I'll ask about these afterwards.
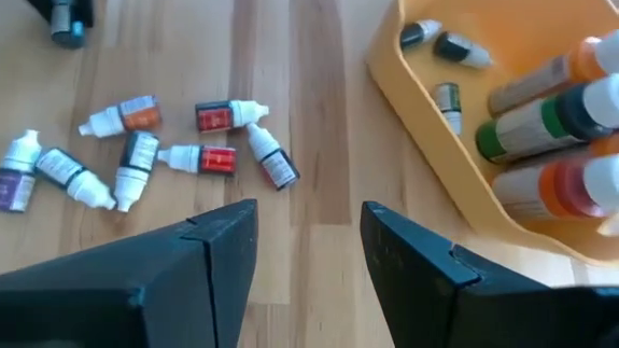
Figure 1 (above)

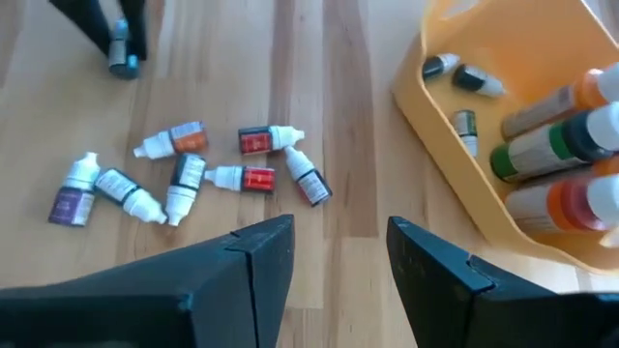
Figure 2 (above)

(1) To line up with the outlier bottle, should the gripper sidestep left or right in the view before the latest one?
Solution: Left
